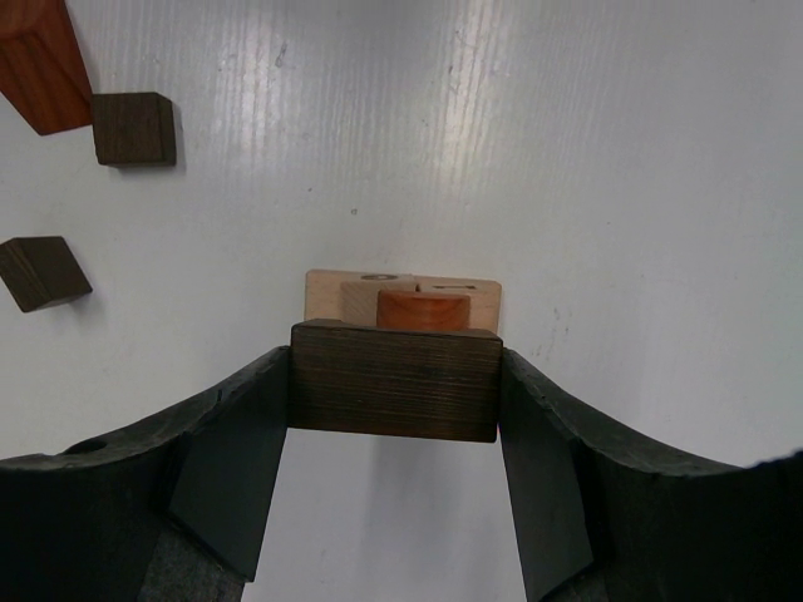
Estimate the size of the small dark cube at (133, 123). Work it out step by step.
Actual size ≈ 3.0 cm
Edge pixels: (132, 93), (135, 165)
Size in pixels = sqrt((135 - 132)^2 + (165 - 93)^2) = 72 px
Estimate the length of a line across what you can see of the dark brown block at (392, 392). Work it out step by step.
Actual size ≈ 2.9 cm
Edge pixels: (390, 434), (397, 331)
Size in pixels = sqrt((397 - 390)^2 + (434 - 331)^2) = 103 px
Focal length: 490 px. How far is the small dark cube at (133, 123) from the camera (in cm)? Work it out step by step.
Depth = focal length * actual size / size in pixels = 490 * 3.0 / 72 = 20.4 cm
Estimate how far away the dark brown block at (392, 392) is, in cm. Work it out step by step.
Depth = focal length * actual size / size in pixels = 490 * 2.9 / 103 = 13.8 cm
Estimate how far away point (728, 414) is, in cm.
25.3
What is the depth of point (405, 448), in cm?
25.1
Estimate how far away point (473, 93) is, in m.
0.226
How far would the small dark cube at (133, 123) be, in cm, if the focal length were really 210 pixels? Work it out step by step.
Depth = focal length * actual size / size in pixels = 210 * 3.0 / 72 = 8.8 cm
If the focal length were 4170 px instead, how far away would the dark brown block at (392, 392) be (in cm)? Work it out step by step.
Depth = focal length * actual size / size in pixels = 4170 * 2.9 / 103 = 117.4 cm
